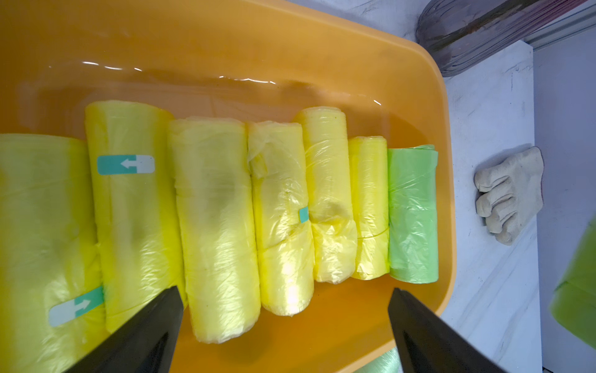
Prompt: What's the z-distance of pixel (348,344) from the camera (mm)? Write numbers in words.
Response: one hundred seventy-one millimetres

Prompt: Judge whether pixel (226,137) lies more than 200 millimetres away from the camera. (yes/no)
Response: no

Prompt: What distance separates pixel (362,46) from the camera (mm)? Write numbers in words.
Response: one hundred seventy-eight millimetres

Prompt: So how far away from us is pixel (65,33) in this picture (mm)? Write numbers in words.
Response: one hundred twenty-seven millimetres

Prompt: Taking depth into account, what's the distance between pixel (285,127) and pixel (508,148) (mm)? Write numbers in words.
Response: five hundred four millimetres

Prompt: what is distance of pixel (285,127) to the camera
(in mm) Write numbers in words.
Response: one hundred forty-seven millimetres

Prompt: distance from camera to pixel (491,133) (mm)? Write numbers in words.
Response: three hundred eighty-five millimetres

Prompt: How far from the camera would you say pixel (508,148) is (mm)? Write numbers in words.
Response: four hundred ten millimetres

